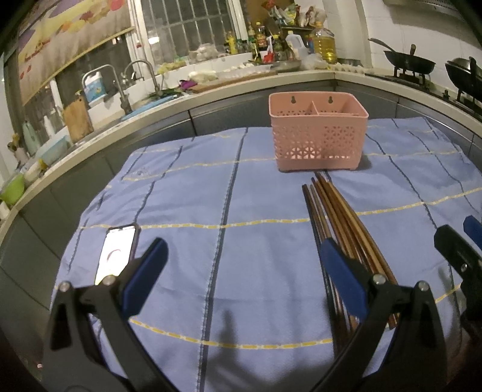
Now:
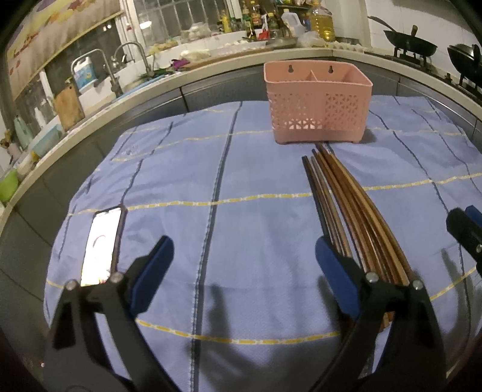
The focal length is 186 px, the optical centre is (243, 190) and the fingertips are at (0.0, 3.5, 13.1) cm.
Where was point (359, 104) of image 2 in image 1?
[355, 134]
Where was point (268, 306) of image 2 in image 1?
[268, 315]
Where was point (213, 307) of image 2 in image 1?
[220, 316]
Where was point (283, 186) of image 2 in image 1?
[284, 212]
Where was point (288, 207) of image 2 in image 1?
[288, 231]
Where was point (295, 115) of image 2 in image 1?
[296, 146]
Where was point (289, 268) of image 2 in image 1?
[288, 283]
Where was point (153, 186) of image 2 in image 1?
[165, 208]
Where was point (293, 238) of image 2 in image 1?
[291, 257]
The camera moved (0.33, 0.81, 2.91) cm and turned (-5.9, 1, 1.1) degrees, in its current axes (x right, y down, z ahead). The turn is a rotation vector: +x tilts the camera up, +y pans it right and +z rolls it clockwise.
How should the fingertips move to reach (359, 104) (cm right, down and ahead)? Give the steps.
Same point in image 1: (355, 134)
Lens distortion: too large to triangulate
Depth ≈ 21.3 cm
Right of the camera ≈ 17.0 cm
Down from the camera ≈ -12.7 cm
From the fingertips = (right, down, depth) - fingertips = (17.0, -12.7, 21.3) - (0.0, 3.5, 13.1) = (17.0, -16.2, 8.2) cm
Would closing now pinch that exact spot? no
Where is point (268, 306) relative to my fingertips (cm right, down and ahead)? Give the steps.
Same point in image 1: (268, 315)
Lens distortion: too large to triangulate
Depth ≈ 13.9 cm
Right of the camera ≈ 2.2 cm
Down from the camera ≈ 10.1 cm
From the fingertips = (right, down, depth) - fingertips = (2.2, 10.1, 13.9) - (0.0, 3.5, 13.1) = (2.2, 6.6, 0.8) cm
Would closing now pinch that exact spot? no
